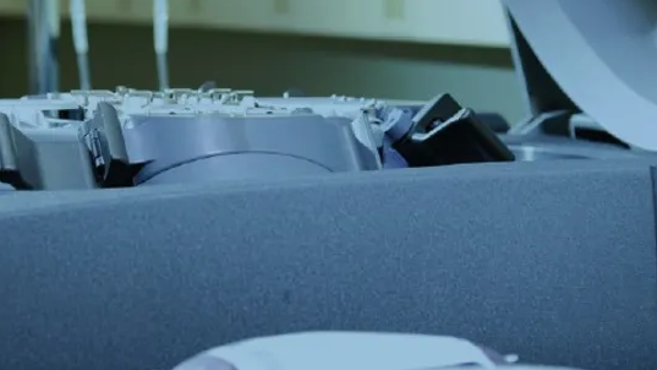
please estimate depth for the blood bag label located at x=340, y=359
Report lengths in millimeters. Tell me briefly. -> Depth: 970 millimeters.
